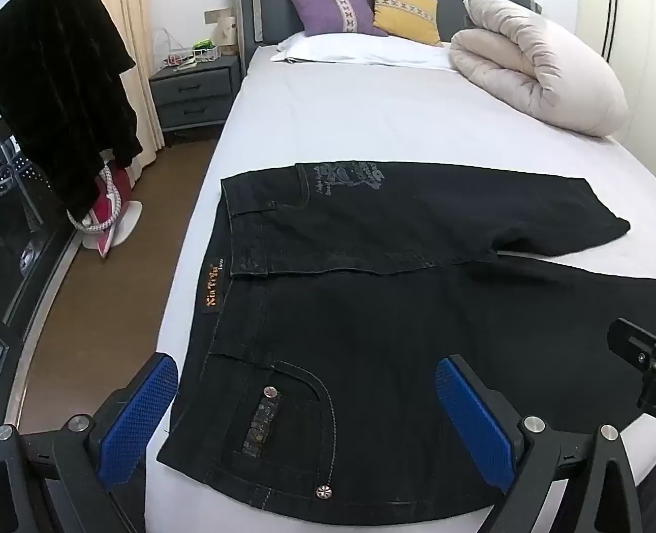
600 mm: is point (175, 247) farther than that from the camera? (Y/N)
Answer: Y
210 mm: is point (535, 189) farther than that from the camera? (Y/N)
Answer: Y
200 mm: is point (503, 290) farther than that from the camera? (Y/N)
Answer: Y
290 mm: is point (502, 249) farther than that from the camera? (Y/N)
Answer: Y
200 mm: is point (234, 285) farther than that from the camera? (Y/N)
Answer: Y
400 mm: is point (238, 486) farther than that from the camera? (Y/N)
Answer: N
